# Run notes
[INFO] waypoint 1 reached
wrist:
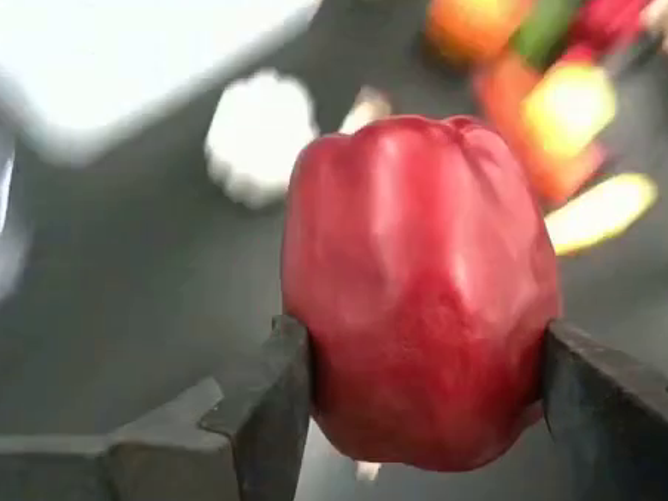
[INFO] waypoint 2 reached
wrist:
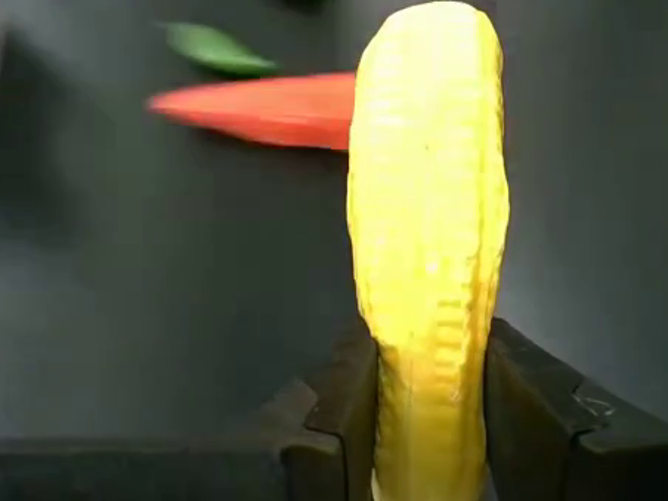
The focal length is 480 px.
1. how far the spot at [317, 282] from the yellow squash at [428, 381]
~12.9 cm
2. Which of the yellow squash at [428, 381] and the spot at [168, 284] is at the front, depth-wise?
The yellow squash at [428, 381], by the look of it.
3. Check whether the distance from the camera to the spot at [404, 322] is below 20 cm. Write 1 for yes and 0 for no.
1
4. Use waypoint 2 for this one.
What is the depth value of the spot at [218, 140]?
Its depth is about 23.7 cm.
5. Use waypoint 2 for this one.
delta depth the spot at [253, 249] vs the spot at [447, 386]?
Looks like 13.7 cm.
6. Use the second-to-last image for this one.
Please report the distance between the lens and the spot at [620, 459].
That's 6.7 cm.
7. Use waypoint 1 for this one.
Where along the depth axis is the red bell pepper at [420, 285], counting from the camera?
Maybe 8.8 cm.
